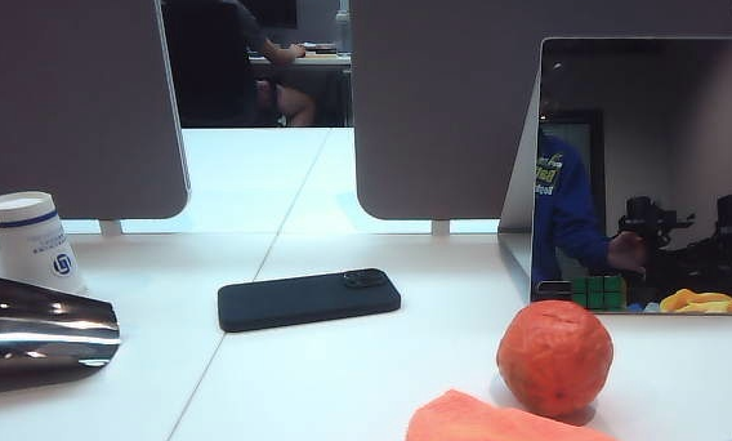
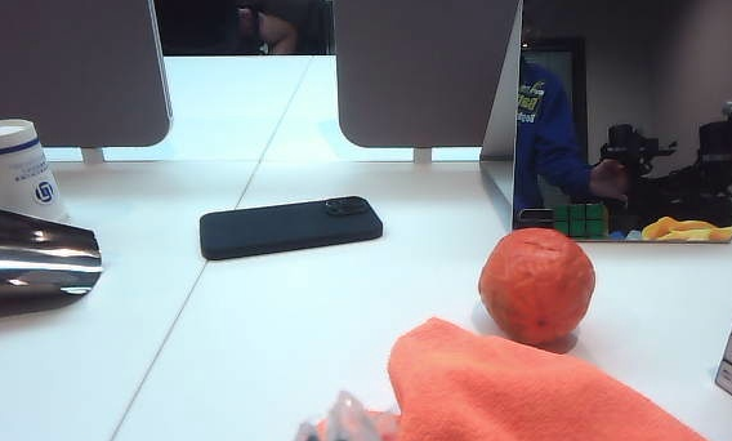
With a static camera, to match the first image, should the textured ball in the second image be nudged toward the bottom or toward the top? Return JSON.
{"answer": "toward the bottom"}
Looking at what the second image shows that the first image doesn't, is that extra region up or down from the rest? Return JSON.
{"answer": "down"}
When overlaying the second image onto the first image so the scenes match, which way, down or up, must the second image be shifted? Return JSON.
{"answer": "down"}
